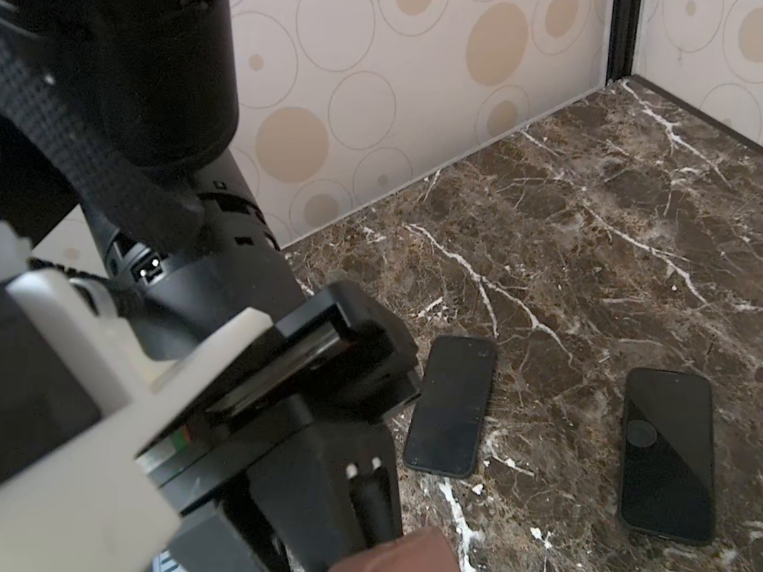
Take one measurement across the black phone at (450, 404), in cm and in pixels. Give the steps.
Actual size ≈ 14.8 cm
Edge pixels: (436, 474), (465, 337)
Size in the image = √((465 − 436)² + (474 − 337)²) = 140 px
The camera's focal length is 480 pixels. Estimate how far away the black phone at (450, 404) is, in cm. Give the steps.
Depth = focal length × actual size / size in the image = 480 × 14.8 / 140 = 50.7 cm
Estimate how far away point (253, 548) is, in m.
0.125
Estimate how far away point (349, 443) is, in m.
0.137
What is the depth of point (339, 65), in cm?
64.1
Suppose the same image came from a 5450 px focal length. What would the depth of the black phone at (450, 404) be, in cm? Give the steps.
Depth = focal length × actual size / size in the image = 5450 × 14.8 / 140 = 576.1 cm
